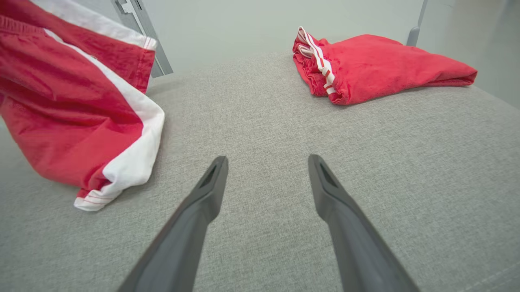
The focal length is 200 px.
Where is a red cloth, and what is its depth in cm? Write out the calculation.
Position in the image: (358, 69)
Endpoints: (295, 63), (472, 82)
Size in pixels = √((472 - 295)² + (82 - 63)²) = 178 px
True size ≈ 24.0 cm
Depth = focal length · true size / size in pixels = 200 · 24.0 / 178 = 27.0 cm
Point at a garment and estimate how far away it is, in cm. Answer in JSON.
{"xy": [83, 120], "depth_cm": 21.5}
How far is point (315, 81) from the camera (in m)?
0.257
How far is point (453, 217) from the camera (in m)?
0.143
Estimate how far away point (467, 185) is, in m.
0.157
